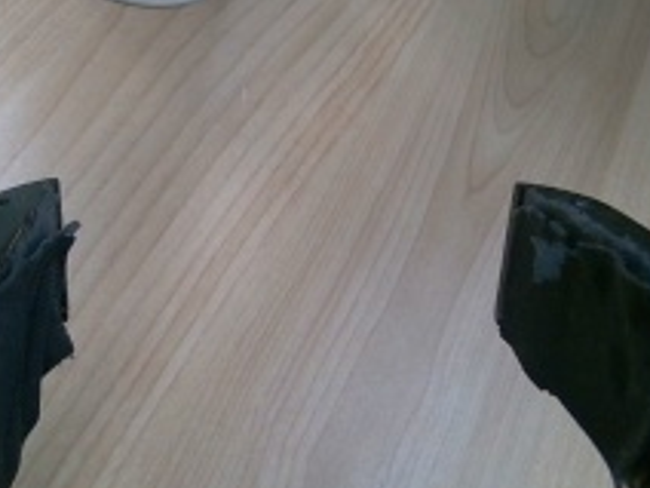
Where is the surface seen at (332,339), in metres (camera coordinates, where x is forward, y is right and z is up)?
(0.190, 0.001, -0.026)

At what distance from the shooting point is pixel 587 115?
274mm

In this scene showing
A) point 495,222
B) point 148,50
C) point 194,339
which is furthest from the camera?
point 495,222

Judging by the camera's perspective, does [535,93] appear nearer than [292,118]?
No

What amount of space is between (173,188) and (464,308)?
0.318 ft

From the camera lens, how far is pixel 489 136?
0.803ft

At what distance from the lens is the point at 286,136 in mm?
204

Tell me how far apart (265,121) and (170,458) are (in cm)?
10.1

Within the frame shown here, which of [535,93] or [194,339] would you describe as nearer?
[194,339]

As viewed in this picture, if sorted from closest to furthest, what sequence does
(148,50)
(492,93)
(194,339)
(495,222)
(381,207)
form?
(194,339) → (148,50) → (381,207) → (495,222) → (492,93)

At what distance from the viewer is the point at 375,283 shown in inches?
7.96

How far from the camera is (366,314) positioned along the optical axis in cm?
19.7

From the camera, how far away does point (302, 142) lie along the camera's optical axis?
206 millimetres

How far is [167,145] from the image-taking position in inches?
7.24

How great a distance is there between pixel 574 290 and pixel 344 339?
10.8cm

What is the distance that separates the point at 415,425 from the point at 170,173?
0.098m

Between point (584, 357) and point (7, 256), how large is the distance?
0.072 metres

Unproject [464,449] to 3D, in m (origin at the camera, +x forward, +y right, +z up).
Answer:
(0.199, 0.038, -0.058)

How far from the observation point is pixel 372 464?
18.3 centimetres

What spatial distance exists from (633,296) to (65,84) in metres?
0.151

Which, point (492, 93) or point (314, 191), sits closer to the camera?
point (314, 191)

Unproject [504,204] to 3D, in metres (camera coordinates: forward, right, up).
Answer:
(0.237, 0.059, 0.014)

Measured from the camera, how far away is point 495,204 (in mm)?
235
